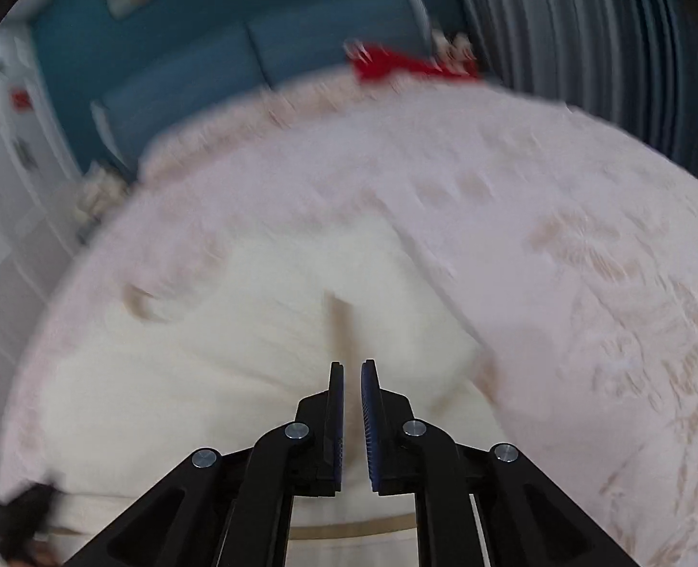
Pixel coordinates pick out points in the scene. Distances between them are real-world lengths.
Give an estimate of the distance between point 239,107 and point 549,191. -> 121.6 cm
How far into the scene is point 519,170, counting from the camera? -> 38.6 cm
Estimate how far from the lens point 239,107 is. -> 105.9 cm
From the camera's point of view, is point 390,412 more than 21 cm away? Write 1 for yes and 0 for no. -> 0
